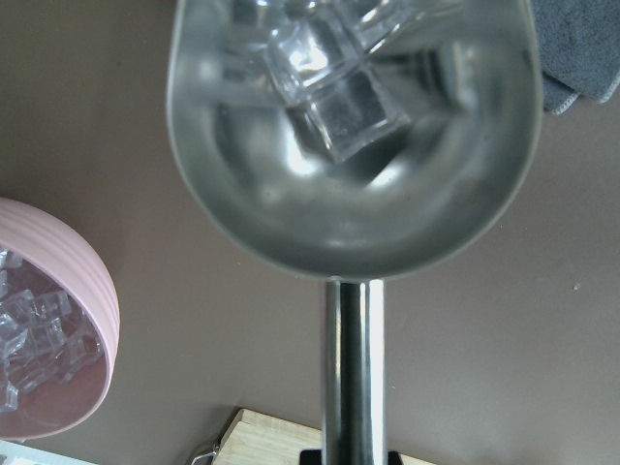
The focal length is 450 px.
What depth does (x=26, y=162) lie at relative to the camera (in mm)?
332

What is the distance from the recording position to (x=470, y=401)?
1.538ft

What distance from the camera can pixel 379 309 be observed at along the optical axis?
0.08 meters

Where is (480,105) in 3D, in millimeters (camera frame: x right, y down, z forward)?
(54, -40, 142)

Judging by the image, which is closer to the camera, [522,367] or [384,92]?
[384,92]

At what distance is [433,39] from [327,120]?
3.7 centimetres

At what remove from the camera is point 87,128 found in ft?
1.05

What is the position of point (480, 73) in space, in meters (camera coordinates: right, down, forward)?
(0.053, -0.049, 0.139)

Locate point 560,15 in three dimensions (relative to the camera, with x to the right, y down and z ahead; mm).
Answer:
(155, -134, 278)

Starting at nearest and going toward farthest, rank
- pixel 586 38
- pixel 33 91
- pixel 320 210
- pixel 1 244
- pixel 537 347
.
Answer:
pixel 320 210
pixel 1 244
pixel 586 38
pixel 33 91
pixel 537 347

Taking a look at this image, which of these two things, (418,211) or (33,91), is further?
(33,91)

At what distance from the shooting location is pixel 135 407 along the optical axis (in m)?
0.47

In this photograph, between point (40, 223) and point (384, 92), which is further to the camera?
point (40, 223)

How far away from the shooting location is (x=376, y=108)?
0.10 m

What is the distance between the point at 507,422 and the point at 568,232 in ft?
0.78

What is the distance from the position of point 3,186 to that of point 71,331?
0.409ft

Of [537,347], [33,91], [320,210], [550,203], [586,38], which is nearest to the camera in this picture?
[320,210]

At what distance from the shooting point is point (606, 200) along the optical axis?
1.157 ft

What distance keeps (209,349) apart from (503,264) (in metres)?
0.28

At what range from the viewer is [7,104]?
12.23 inches

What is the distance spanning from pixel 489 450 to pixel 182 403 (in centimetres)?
34.9

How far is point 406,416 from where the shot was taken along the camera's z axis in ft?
1.57

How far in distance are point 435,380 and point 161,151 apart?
1.110 ft
